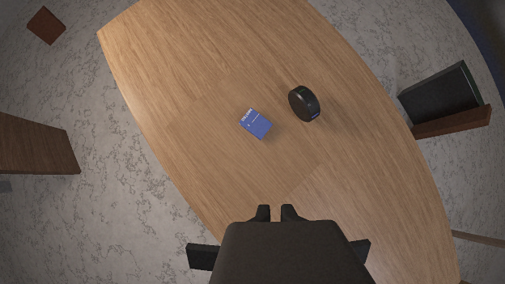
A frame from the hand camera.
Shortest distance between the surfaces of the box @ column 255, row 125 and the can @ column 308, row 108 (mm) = 65
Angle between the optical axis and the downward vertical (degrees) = 8
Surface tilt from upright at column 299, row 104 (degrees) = 1
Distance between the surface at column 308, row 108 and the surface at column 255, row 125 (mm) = 129
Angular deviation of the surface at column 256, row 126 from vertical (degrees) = 90
